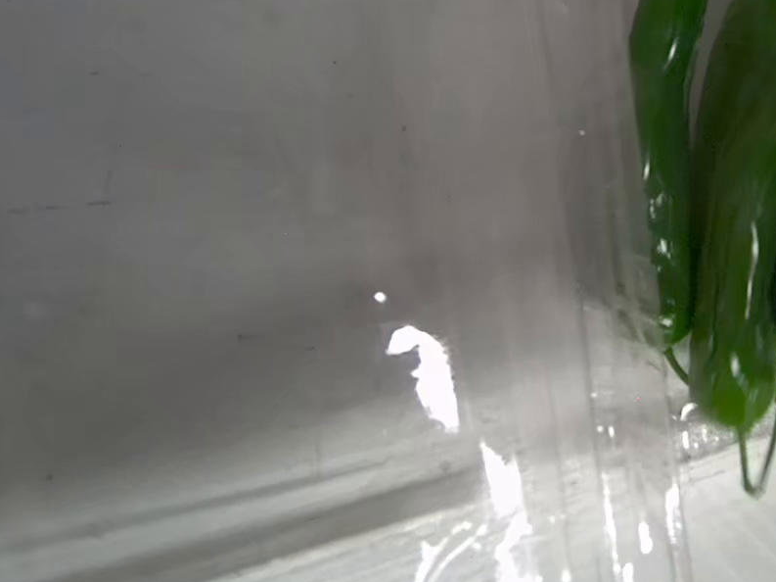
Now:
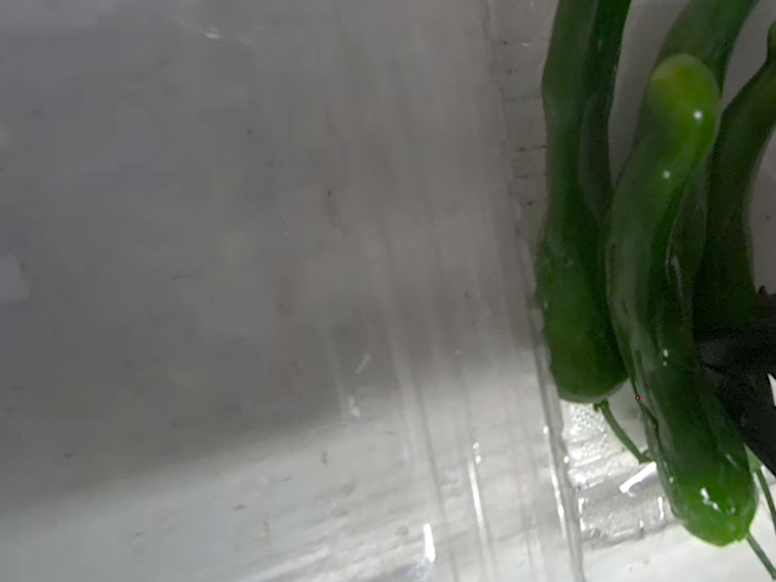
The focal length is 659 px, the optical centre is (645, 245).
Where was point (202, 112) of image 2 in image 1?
[306, 43]
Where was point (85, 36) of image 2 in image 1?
out of view
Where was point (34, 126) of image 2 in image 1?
[152, 39]
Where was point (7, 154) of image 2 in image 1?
[123, 62]
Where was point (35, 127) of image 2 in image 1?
[152, 40]
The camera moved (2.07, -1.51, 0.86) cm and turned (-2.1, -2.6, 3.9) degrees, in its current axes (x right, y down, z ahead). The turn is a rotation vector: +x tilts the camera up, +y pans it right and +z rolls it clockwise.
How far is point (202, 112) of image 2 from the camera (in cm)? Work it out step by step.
Same point in image 1: (306, 43)
Lens distortion: small, but non-square pixels can throw off triangulation
Depth by eye ≈ 13.0 cm
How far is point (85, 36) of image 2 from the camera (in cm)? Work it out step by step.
Same point in image 1: out of view, so can't triangulate
Depth by eye ≈ 12.3 cm
